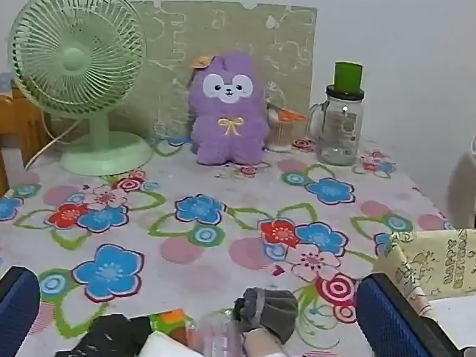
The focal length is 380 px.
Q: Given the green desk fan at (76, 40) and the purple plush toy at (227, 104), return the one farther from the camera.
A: The purple plush toy.
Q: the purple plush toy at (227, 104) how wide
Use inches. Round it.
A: About 5in.
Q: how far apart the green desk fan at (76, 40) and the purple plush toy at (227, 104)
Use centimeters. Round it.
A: About 28cm.
